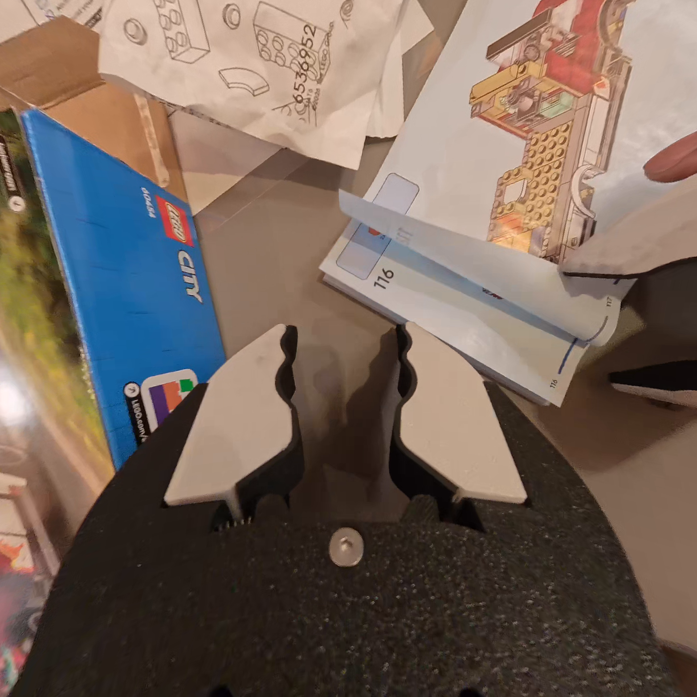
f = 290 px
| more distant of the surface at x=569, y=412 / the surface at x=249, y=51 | The surface at x=569, y=412. |
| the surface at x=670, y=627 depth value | 5.7 inches. |
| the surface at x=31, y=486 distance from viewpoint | 3.9 inches. |
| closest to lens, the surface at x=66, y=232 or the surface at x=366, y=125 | The surface at x=66, y=232. |
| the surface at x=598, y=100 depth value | 5.0 inches. |
